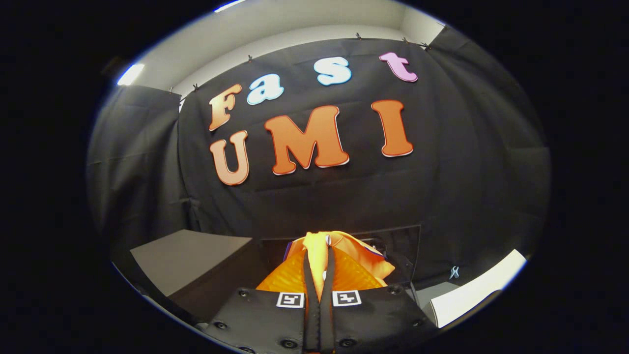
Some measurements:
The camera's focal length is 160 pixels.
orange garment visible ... True
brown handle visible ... False
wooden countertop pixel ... No wooden countertop in view
